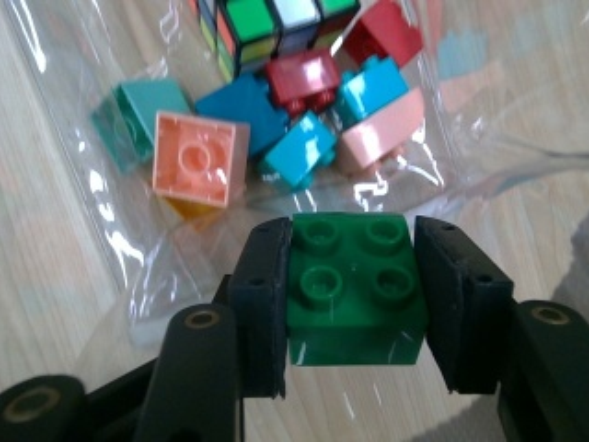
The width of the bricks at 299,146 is 0.020 m.
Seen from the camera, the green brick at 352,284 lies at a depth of 0.091 m.
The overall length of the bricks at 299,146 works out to 0.032 m.
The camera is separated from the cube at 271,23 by 0.153 m.
